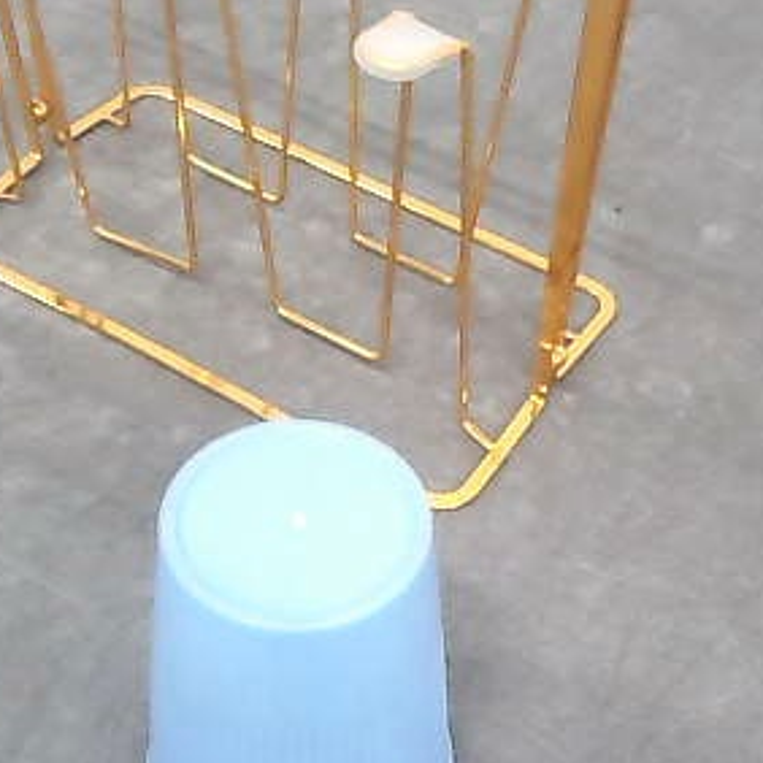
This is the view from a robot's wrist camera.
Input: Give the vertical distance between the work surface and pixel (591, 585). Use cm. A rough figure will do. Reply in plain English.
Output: It's 0cm up.
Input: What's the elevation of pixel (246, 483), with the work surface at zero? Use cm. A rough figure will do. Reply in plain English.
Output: Its height is 11cm.
